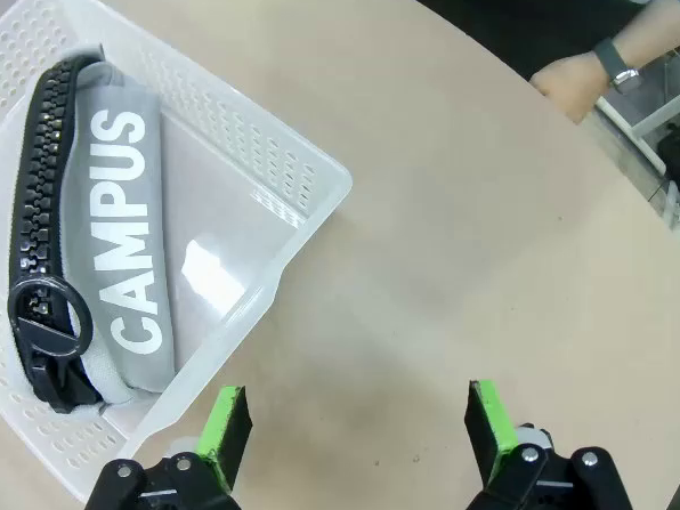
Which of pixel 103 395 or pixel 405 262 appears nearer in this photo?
pixel 103 395

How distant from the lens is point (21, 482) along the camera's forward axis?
203mm

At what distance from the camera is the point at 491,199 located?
0.287m

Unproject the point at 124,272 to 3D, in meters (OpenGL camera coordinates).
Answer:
(-0.122, -0.009, -0.213)

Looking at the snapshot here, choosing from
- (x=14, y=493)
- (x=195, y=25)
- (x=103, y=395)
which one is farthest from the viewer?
(x=195, y=25)

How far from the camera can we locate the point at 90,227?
0.674ft

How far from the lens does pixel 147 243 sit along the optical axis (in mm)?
224

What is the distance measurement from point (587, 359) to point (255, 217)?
0.876 ft

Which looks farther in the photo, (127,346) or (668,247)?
(668,247)

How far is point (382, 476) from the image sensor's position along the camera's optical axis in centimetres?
24.1

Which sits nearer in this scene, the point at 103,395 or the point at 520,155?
the point at 103,395

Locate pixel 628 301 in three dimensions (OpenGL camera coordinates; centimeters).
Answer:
(24.2, -3.7, -28.7)

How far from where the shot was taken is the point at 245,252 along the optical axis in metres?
0.257

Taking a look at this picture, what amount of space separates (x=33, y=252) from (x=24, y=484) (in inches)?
7.74

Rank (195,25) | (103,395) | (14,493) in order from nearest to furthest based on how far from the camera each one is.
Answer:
1. (103,395)
2. (14,493)
3. (195,25)

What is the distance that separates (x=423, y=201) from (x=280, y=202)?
0.320 ft

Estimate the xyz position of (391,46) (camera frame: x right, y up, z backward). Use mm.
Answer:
(42, 169, -304)

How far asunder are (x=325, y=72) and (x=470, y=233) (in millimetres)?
159

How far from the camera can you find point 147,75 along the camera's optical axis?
9.23 inches

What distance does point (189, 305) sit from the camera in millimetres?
246

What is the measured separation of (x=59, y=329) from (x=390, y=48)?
29.9cm

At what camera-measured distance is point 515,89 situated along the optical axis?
12.24 inches

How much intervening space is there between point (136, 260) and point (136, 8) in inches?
9.36
